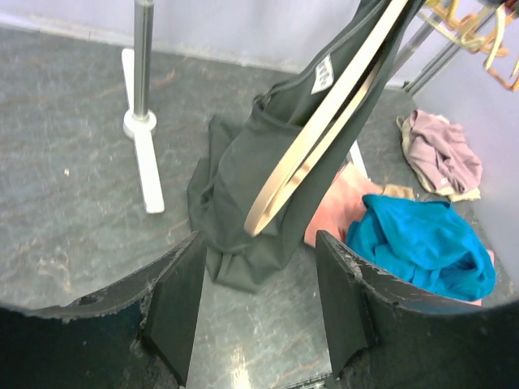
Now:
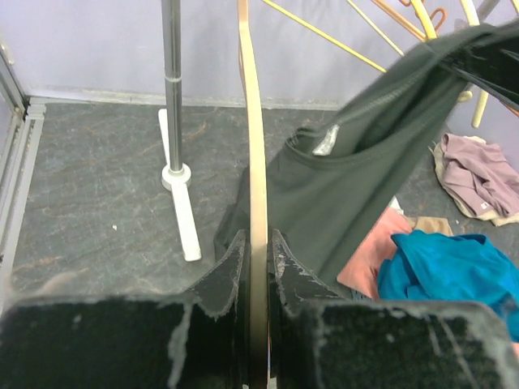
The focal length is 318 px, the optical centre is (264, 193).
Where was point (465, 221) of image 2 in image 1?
[425, 195]
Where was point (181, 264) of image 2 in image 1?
[141, 216]
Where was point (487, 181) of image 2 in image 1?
[448, 159]
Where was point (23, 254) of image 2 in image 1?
out of view
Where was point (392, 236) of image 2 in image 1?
[363, 196]
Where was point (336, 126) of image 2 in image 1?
[328, 56]
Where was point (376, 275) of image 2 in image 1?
[344, 235]
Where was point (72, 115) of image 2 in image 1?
[16, 42]
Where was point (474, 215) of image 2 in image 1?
[434, 190]
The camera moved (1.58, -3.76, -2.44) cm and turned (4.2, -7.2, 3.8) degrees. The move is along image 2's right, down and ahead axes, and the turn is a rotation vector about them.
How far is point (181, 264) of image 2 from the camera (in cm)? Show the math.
In image 1: (141, 216)
Lens distortion: small
Without the rotation = (141, 216) rotated by (-4.2, 7.2, -3.8) degrees = (187, 245)
Shift in y = 245 - 264 = -19 px
Pixels from centre = 245 - 193 = 52 px
Depth = (focal length · move down - pixels from centre · move ahead) / shift = (318 · (-3.76) - 52 · (-2.44)) / (-19) = (-1195.68 - (-126.88)) / (-19) = -1068.8 / (-19) = 56.3 cm
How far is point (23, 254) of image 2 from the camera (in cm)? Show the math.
In image 1: out of view, so can't triangulate
Estimated depth ≈ 51.1 cm
